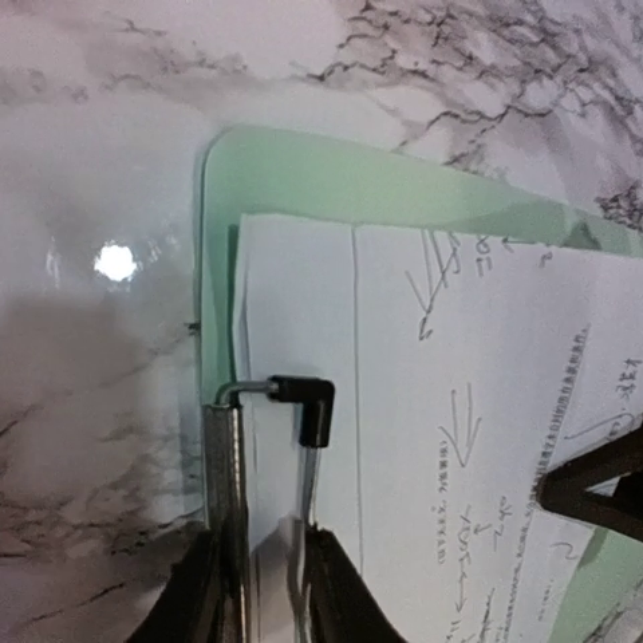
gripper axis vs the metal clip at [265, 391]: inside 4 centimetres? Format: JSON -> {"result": true}
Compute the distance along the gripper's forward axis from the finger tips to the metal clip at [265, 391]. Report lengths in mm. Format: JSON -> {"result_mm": 22}
